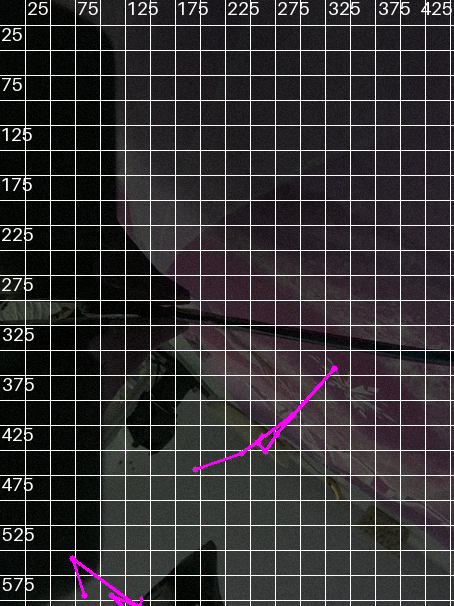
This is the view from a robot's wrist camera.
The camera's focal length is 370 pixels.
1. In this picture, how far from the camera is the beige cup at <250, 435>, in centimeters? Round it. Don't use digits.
Sixty-six centimetres
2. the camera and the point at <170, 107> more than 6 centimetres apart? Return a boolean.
True
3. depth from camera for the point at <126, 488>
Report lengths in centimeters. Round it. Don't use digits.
Ninety-seven centimetres
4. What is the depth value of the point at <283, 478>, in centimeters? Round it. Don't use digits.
Eighty-eight centimetres
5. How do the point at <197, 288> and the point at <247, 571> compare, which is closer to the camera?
The point at <197, 288>
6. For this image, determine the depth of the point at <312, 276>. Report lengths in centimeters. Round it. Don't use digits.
Twelve centimetres
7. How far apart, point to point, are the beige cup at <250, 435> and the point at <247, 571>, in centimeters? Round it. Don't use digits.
Thirty-nine centimetres
